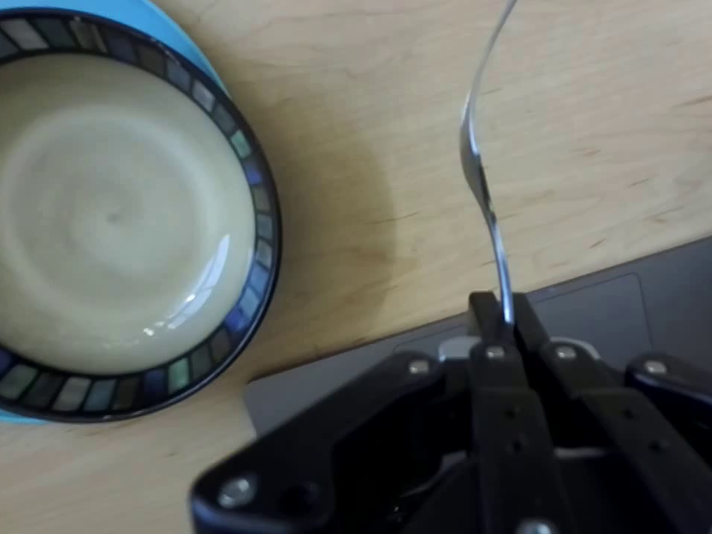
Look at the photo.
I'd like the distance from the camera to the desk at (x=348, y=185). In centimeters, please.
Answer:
32.6 centimetres.
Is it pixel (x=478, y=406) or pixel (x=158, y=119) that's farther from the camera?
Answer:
Pixel (x=158, y=119).
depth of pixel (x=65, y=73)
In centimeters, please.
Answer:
28.3 centimetres.
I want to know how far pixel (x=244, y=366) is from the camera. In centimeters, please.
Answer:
35.2 centimetres.
